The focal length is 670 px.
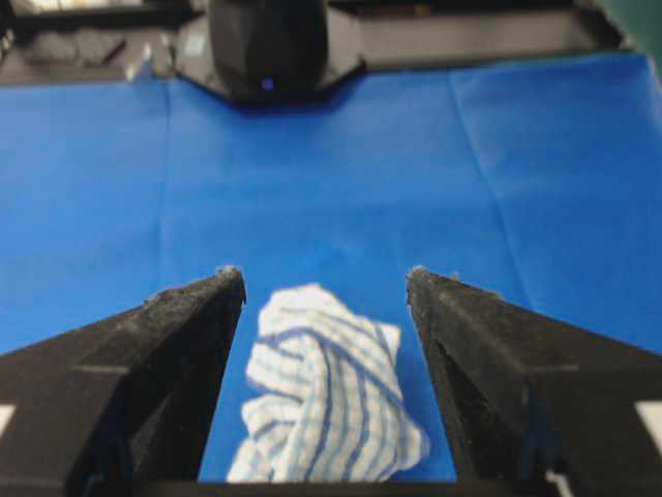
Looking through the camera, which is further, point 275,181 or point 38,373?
point 275,181

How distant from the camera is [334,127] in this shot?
0.662m

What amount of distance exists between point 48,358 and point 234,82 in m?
0.628

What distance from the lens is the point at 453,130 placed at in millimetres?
658

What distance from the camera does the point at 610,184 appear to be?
1.972 feet

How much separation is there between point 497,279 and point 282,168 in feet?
0.726

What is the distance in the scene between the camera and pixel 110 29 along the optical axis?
0.819 metres

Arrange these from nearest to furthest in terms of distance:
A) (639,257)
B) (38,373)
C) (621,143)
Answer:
(38,373)
(639,257)
(621,143)

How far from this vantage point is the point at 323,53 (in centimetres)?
71.0

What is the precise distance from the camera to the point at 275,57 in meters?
0.678

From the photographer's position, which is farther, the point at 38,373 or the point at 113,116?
the point at 113,116

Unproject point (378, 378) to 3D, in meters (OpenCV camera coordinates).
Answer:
(0.032, 0.074, 0.416)

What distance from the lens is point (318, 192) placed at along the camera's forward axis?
598 mm

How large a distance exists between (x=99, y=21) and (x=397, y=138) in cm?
42.3

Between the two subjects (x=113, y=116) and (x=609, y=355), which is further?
(x=113, y=116)

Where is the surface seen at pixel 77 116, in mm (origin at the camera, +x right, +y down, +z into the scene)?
(-252, -143, 677)

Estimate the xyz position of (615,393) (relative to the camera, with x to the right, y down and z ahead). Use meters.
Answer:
(0.035, 0.016, 0.080)

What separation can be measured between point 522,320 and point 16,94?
71.7cm

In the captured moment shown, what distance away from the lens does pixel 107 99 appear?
696 mm

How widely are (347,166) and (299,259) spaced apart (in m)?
0.124

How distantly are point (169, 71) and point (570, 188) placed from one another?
1.418 feet

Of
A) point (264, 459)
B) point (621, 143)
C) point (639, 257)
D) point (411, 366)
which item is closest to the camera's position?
point (264, 459)

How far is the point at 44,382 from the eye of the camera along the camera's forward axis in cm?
8.3
